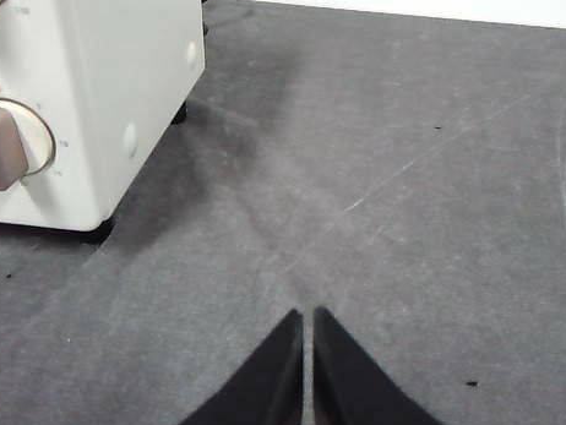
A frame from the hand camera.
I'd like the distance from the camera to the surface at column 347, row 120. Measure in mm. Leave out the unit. 438
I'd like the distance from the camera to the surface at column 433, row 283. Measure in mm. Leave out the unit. 295
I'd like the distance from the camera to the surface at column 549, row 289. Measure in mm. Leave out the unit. 294
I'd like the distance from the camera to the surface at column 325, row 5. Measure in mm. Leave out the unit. 664
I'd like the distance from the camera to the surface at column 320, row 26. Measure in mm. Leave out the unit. 613
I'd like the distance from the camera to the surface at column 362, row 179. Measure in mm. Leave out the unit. 372
